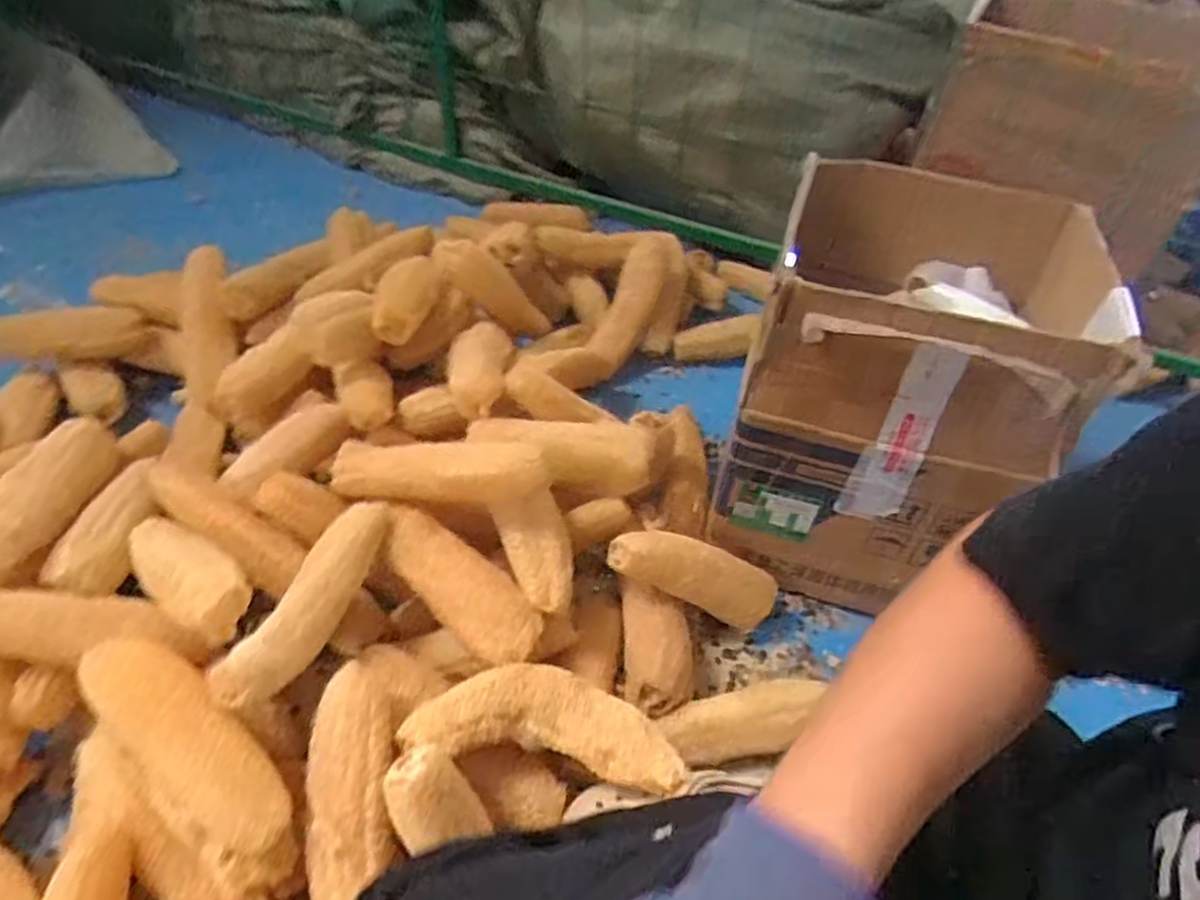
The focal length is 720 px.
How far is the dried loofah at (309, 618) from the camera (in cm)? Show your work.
Edge pixels: (389, 507), (224, 706)
Physical size ≈ 24.4 cm
Apparent size = √((389 − 224)² + (706 − 507)²) = 259 px
Distance = focal length × physical size ÷ apparent size = 720 × 24.4 ÷ 259 = 67.8 cm
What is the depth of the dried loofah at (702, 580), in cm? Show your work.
Edge pixels: (616, 537), (771, 609)
Physical size ≈ 19.4 cm
Apparent size = √((771 − 616)² + (609 − 537)²) = 171 px
Distance = focal length × physical size ÷ apparent size = 720 × 19.4 ÷ 171 = 81.7 cm
